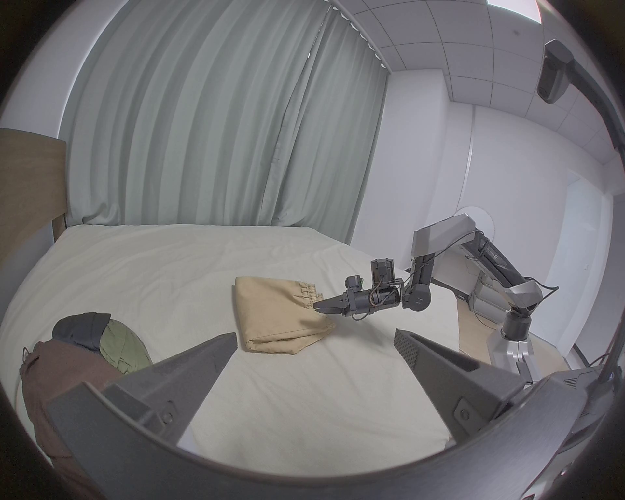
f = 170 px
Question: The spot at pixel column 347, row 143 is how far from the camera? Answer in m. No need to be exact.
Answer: The spot at pixel column 347, row 143 sits about 1.66 m away.

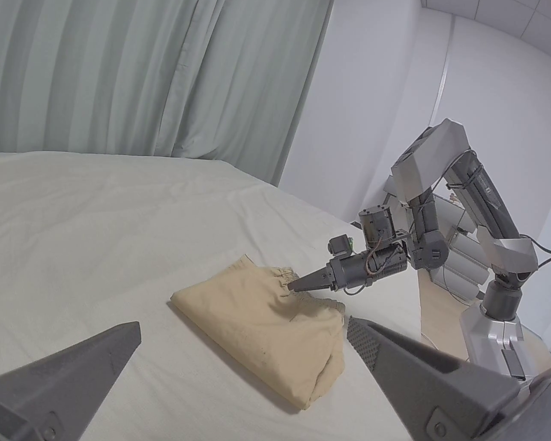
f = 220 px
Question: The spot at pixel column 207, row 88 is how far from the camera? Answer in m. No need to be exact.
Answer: The spot at pixel column 207, row 88 sits about 1.24 m away.

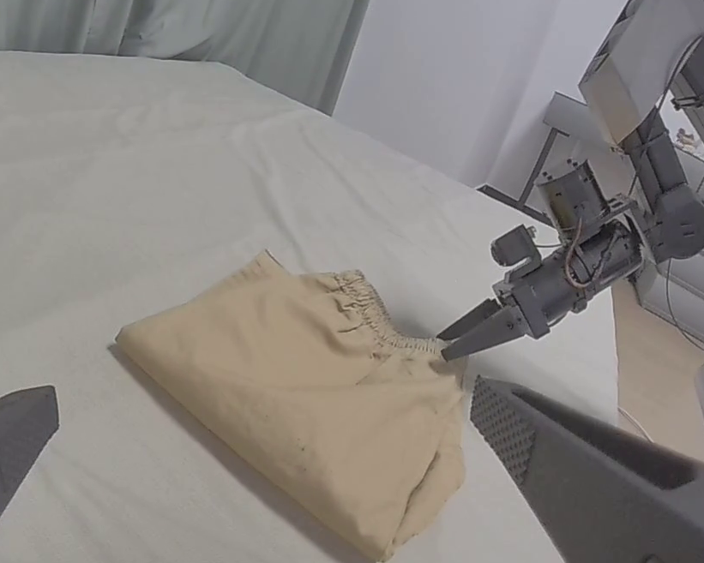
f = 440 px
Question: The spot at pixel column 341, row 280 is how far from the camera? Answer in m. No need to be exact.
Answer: The spot at pixel column 341, row 280 sits about 0.46 m away.

